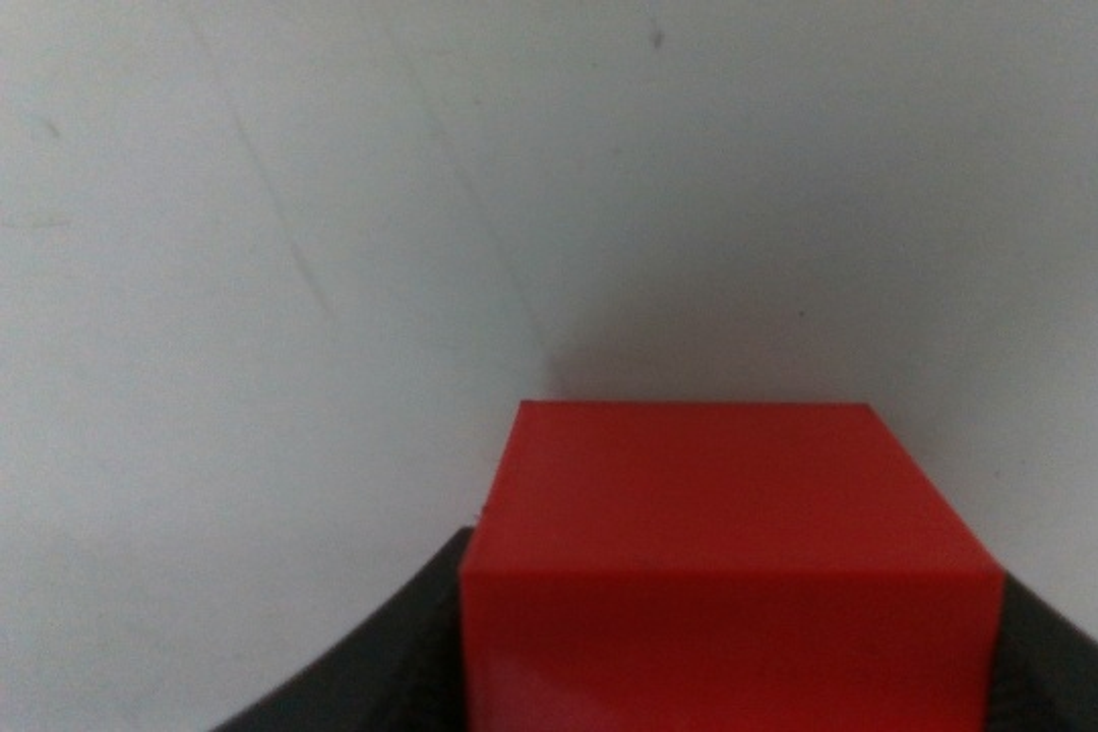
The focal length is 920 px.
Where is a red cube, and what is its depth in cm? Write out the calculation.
Pixel: (728, 576)
Edge pixels: (462, 567), (997, 567)
Apparent span = 997 − 462 = 535 px
Real span ≈ 5.1 cm
Depth = focal length × real span ÷ apparent span = 920 × 5.1 ÷ 535 = 8.8 cm
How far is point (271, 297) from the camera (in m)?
0.130
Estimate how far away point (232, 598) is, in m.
0.137
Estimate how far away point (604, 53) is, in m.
0.126
